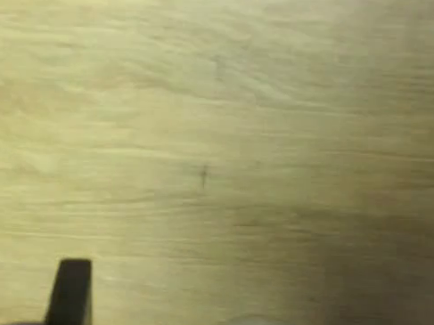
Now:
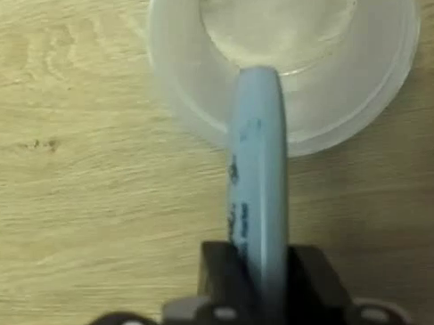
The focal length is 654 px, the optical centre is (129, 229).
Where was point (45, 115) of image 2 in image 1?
out of view
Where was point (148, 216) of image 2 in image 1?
out of view
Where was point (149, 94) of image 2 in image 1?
out of view
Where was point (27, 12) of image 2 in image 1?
hidden
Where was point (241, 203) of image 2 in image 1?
moved
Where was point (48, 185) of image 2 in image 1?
out of view
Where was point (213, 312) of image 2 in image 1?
on the gripper
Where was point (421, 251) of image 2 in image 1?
out of view
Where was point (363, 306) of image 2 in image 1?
on the gripper
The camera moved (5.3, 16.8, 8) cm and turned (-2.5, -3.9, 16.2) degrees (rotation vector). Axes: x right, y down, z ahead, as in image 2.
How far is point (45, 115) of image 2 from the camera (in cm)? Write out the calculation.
In image 1: out of view, so can't triangulate
Depth ≈ 41.3 cm
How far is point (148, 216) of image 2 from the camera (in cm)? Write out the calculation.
In image 1: out of view, so can't triangulate
Depth ≈ 43.6 cm
